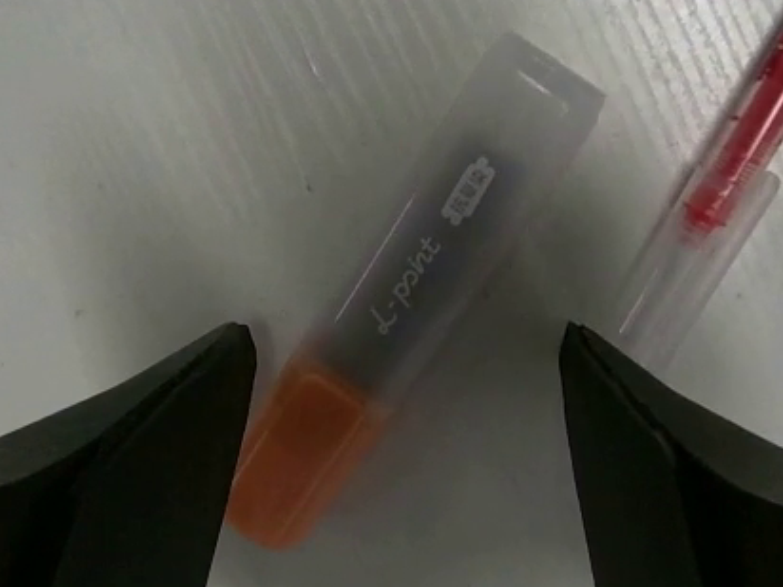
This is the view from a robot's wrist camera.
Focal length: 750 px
Measured against the claw, the orange-ended marker at (523, 116) lies right.
The red pen at (726, 196) lies to the gripper's right.
The approach-axis offset between the TCP and the orange-ended marker at (523, 116) is 3 cm.
